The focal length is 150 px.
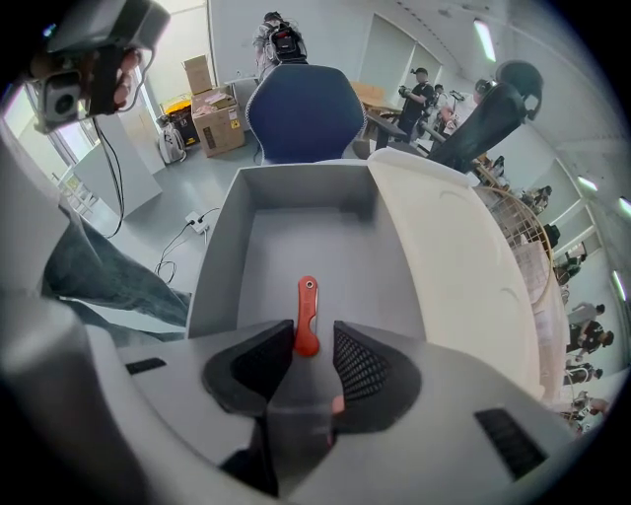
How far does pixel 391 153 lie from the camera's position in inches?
4.20

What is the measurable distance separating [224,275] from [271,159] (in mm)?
651

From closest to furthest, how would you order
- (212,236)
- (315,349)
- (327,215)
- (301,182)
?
(212,236)
(315,349)
(301,182)
(327,215)

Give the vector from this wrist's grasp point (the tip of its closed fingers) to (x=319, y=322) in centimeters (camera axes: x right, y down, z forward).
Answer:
(1.0, 0.3, 0.1)

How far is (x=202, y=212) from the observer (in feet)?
2.845

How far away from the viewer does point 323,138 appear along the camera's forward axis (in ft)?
1.727

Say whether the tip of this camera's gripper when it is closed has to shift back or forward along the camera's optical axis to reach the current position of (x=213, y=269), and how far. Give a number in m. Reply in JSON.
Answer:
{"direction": "back", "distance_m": 0.021}

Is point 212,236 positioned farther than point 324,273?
No

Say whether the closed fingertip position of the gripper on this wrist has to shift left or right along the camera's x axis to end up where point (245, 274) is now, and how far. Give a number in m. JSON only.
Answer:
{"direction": "left", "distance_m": 0.056}

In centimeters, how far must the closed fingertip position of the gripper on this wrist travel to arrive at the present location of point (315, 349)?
3.0

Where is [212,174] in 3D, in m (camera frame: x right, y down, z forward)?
(-0.889, -0.651, 1.046)

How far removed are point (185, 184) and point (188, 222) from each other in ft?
1.664

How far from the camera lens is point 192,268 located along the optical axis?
688 millimetres

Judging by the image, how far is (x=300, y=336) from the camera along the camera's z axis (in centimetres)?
11.0

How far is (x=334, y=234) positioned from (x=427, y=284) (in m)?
0.094

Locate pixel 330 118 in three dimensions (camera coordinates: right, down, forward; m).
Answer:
(0.058, -0.499, 0.456)

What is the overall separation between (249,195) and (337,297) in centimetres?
12.8

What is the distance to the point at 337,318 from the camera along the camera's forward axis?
10.9 centimetres

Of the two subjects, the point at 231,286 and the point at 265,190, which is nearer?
the point at 231,286

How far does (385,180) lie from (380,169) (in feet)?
0.051

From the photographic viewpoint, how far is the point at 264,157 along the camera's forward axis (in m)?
0.573

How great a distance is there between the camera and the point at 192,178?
1010 millimetres

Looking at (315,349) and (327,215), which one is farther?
(327,215)

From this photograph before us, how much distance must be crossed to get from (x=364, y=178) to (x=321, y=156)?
60.0 centimetres

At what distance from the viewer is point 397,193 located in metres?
0.097

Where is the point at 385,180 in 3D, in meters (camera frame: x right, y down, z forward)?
(0.055, -0.054, 0.103)

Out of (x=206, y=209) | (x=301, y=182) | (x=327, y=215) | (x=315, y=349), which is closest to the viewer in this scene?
(x=315, y=349)
